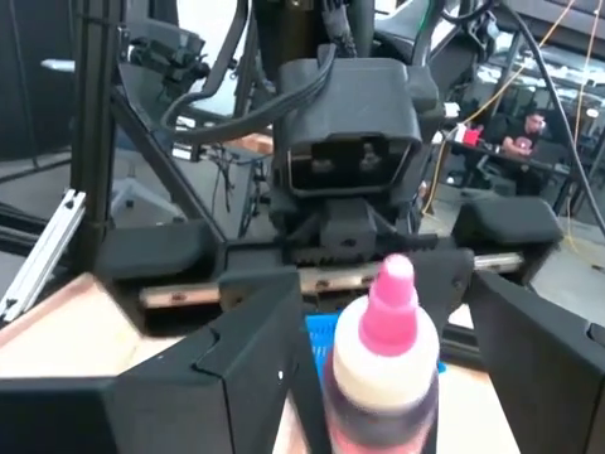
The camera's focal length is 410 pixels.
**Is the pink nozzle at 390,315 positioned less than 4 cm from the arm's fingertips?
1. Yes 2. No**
1

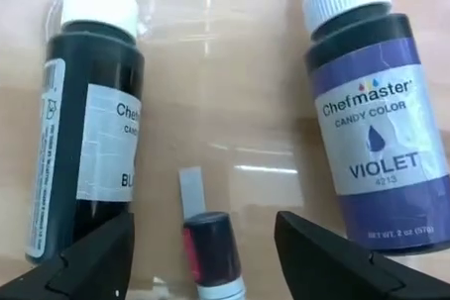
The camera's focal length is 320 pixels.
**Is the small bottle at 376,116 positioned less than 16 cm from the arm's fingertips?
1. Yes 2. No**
1

